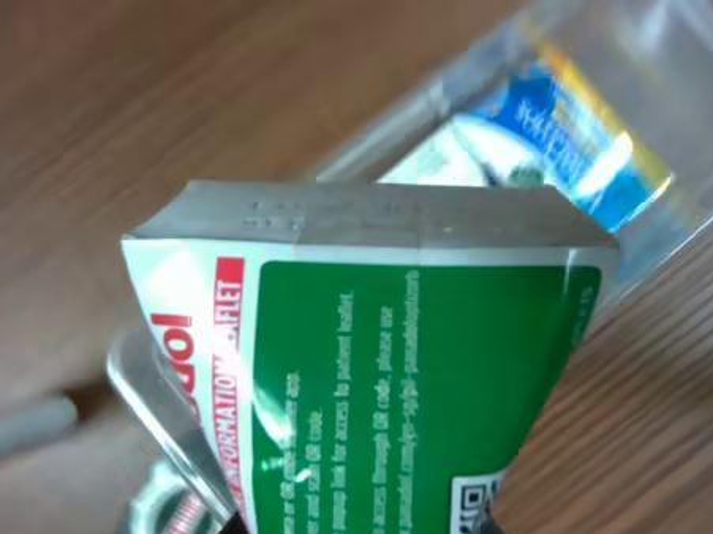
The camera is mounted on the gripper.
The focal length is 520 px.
In a top-bottom mirrored copy of this photo, which side shows the blue box near x=555, y=117, right or left? right
If the blue box near x=555, y=117 were slid straight up to the top edge of the photo, would it still be in the left half? no
